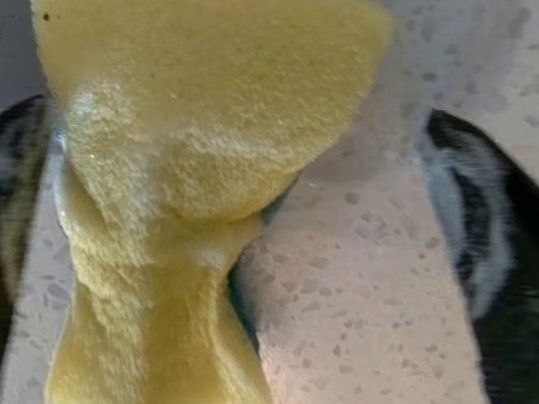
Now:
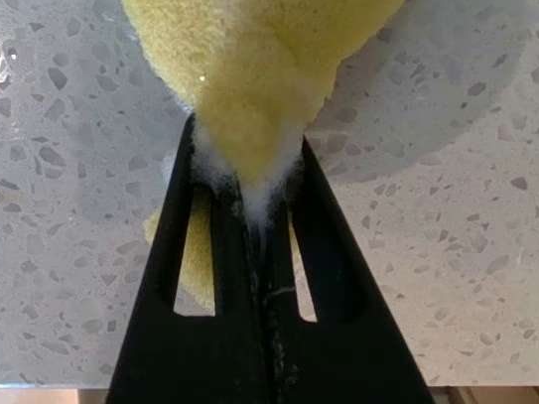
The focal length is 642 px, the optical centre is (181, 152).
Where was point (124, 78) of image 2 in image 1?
hidden
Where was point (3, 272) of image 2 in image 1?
[10, 389]
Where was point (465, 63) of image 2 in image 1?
[422, 221]
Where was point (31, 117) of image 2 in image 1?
[41, 259]
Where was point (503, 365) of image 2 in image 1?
out of view
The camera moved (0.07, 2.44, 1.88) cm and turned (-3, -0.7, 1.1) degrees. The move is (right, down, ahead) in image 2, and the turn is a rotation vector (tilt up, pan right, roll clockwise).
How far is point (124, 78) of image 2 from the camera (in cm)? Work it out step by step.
Same point in image 1: hidden, so can't triangulate
Depth by eye ≈ 12.6 cm
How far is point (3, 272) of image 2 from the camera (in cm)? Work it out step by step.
Same point in image 1: (10, 389)
Lens distortion: small
Without the rotation = (10, 389) rotated by (3, 0.7, -1.1) degrees = (25, 354)
Disparity in y = 354 - 272 = 82 px
Pixels from centre = 354 - 152 = 202 px
Depth = (focal length × move down - pixels from centre × move ahead) / disparity = (642 × 2.44 - 202 × 1.88) / 82 = (1566.48 - 379.76) / 82 = 1186.72 / 82 = 14.5 cm
